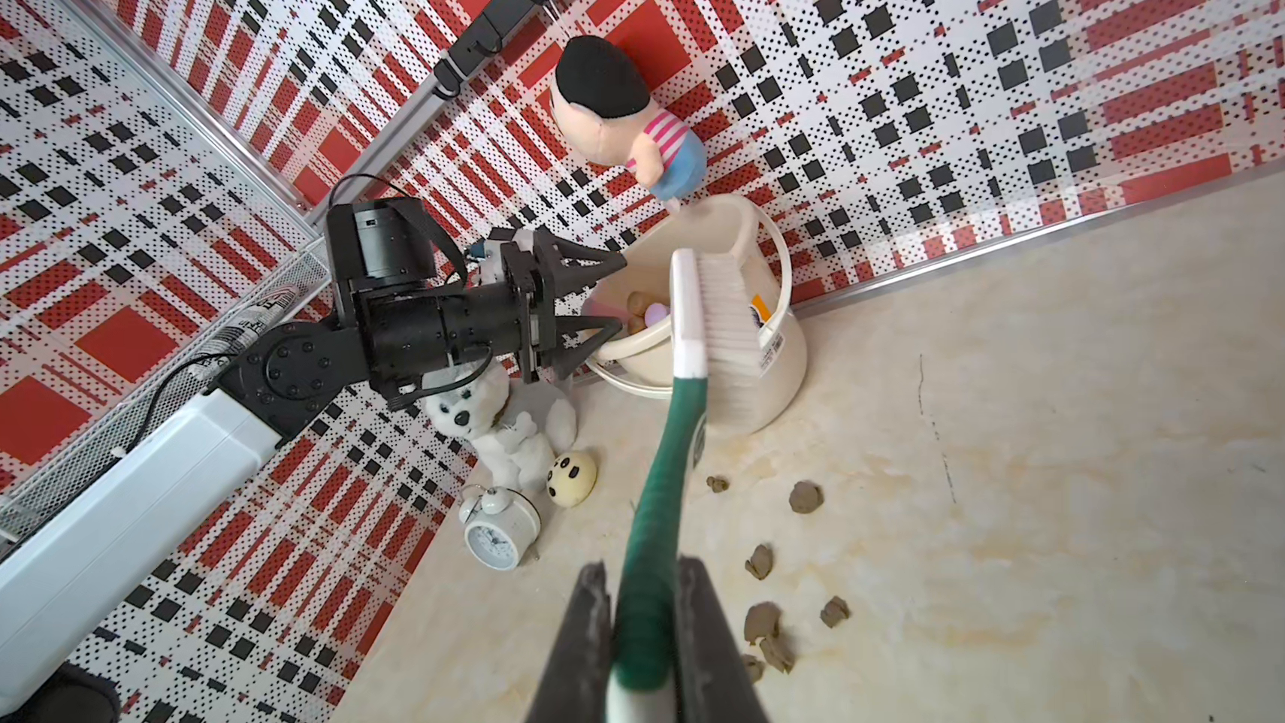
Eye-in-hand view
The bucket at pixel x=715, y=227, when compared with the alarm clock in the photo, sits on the right.
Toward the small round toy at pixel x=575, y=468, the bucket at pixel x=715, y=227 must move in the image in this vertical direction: down.
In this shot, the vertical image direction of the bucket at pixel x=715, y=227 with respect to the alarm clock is up.
